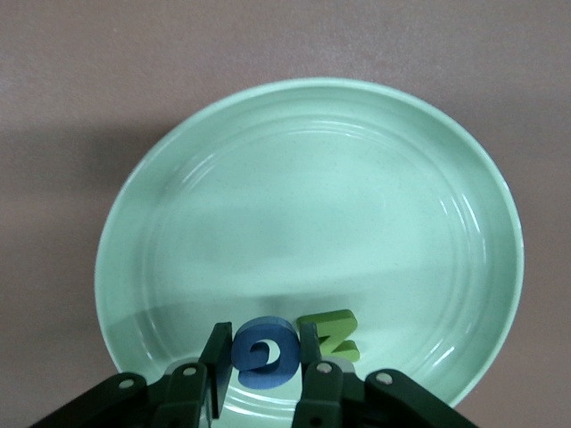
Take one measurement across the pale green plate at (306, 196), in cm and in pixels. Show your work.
True span ≈ 18.4 cm
Edge pixels: (108, 219), (523, 251)
Span in the image = √((523 - 108)² + (251 - 219)²) = 416 px
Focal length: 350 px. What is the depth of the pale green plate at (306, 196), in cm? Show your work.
Distance from the camera = focal length · true span / span in the image = 350 · 18.4 / 416 = 15.5 cm
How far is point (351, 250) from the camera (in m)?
0.175
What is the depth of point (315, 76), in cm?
15.6
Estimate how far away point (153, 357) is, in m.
0.173
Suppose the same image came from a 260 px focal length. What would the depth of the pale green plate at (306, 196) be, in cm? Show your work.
Distance from the camera = focal length · true span / span in the image = 260 · 18.4 / 416 = 11.5 cm
